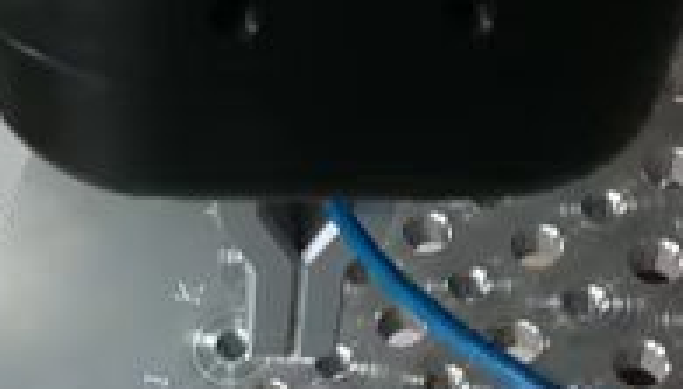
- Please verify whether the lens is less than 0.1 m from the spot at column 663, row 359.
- no
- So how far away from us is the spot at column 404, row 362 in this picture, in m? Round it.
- 0.19 m or so.
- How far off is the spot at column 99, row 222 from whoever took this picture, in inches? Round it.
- Roughly 9 in.
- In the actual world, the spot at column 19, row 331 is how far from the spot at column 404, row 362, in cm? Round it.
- The distance is about 8 cm.
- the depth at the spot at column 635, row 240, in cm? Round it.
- Its depth is about 20 cm.
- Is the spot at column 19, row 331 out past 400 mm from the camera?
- no
